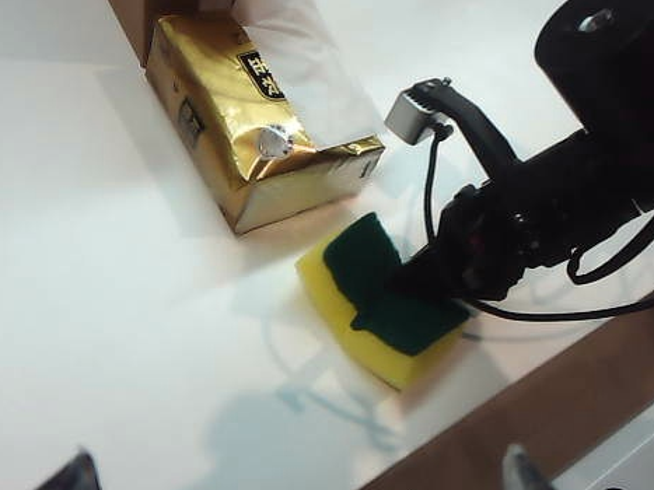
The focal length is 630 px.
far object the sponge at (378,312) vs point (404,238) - Point (404,238)
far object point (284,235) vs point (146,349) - Point (284,235)
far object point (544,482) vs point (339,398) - Point (339,398)
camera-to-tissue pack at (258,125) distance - 37.3 centimeters
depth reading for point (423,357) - 38.9 centimeters
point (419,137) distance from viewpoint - 36.0 centimeters
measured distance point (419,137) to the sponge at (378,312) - 10.6 centimeters
